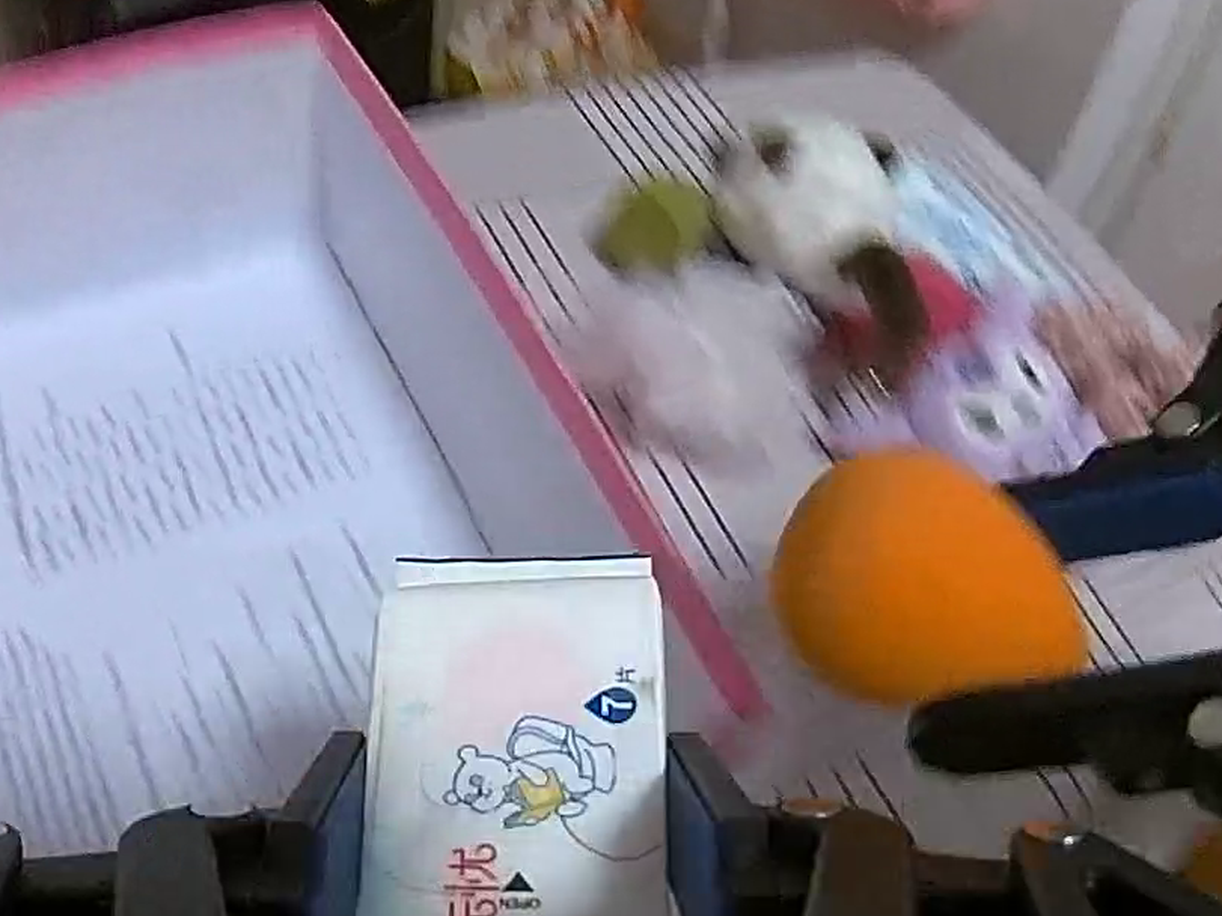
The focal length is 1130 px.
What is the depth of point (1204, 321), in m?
1.37
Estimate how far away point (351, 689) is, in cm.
32.4
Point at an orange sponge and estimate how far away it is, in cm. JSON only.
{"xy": [925, 571], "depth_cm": 15.2}
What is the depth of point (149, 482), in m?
0.36
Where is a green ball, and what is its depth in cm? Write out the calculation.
Location: (647, 225)
Endpoints: (594, 230), (717, 217)
Span in pixels = √((717 - 594)² + (230 - 217)²) = 124 px
True span ≈ 4.9 cm
Depth = focal length · true span / span in pixels = 1130 · 4.9 / 124 = 44.7 cm
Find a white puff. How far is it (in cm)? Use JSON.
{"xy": [692, 368], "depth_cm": 36.8}
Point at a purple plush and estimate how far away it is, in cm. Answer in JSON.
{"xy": [1008, 398], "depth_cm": 37.4}
